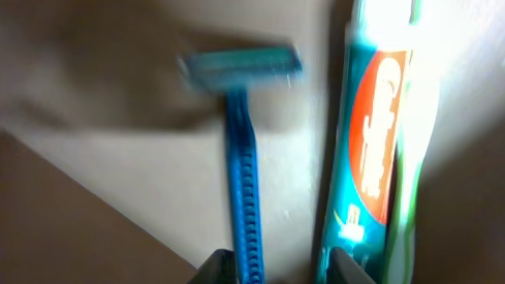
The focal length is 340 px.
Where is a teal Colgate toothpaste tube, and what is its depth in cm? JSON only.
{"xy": [380, 38], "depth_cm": 10.5}
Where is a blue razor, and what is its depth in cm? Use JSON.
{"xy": [224, 72], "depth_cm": 11.4}
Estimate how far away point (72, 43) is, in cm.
12.3
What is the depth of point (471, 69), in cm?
12.4
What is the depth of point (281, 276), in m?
0.16
